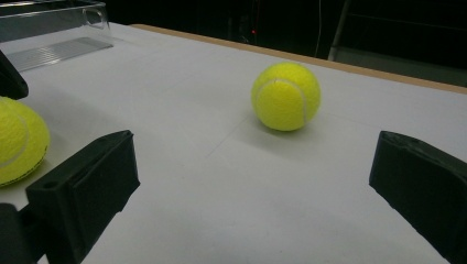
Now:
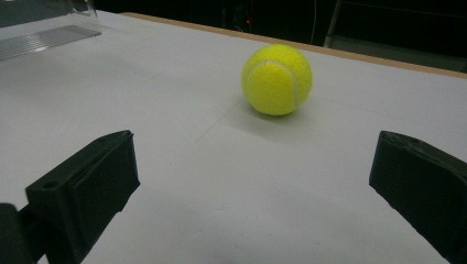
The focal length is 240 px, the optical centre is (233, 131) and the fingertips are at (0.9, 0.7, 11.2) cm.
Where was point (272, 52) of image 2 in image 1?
[282, 70]
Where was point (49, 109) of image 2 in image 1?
[64, 121]
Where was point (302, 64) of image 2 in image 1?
[311, 82]
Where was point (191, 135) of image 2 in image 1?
[201, 150]
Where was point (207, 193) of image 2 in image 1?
[218, 207]
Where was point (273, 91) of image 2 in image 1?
[283, 108]
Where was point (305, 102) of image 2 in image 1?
[314, 118]
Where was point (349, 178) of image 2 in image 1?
[356, 194]
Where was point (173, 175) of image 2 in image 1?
[184, 189]
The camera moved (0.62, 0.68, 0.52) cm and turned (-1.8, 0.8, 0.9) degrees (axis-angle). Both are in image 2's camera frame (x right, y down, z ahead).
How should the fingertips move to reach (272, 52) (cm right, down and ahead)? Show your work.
Same point in image 1: (282, 70)
Lens distortion: small
With the camera's turn undone = (282, 70) rotated by (1.8, -0.8, -0.9) degrees = (278, 61)
Shift in y = 61 - 52 = 9 px, too small to triangulate
Estimated depth: about 20.8 cm
Right of the camera = (x - centre x) * depth / focal length = (272 - 233) * 20.8 / 240 = 3.4 cm
Down from the camera = (y - centre y) * depth / focal length = (52 - 131) * 20.8 / 240 = -6.8 cm
From the fingertips = (right, down, depth) - fingertips = (3.4, -6.8, 20.8) - (0.9, 0.7, 11.2) = (2.5, -7.5, 9.6) cm
Between the fingers? no
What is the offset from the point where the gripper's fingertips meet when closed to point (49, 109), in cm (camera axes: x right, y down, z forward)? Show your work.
Same point in image 1: (64, 121)
Lens distortion: small
With the camera's turn undone = (64, 121) rotated by (1.8, -0.8, -0.9) degrees = (58, 116)
Shift in x = 58 - 49 = 9 px, too small to triangulate
Estimated depth: about 23.8 cm
Right of the camera: about -18.4 cm
Down from the camera: about -2.2 cm
From the fingertips = (right, down, depth) - fingertips = (-18.4, -2.2, 23.8) - (0.9, 0.7, 11.2) = (-19.3, -2.9, 12.6) cm
Between the fingers? no
